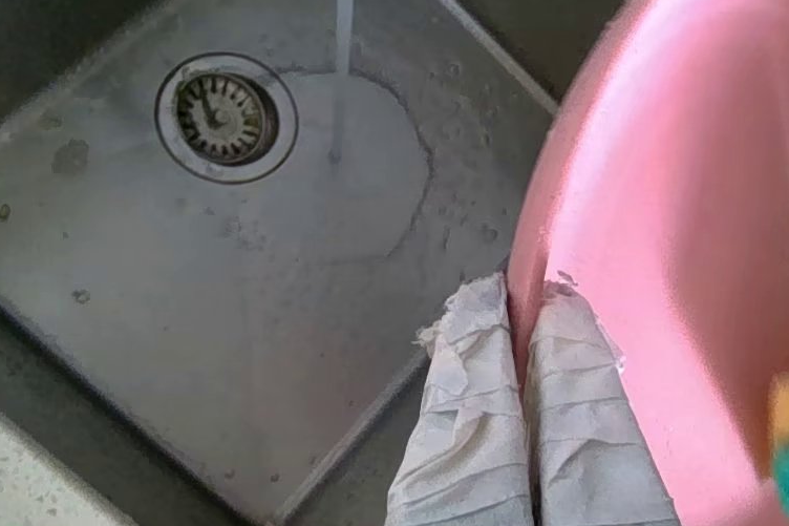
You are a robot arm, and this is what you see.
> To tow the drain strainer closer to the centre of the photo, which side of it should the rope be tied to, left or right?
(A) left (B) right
B
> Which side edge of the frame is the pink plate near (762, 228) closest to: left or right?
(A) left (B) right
B
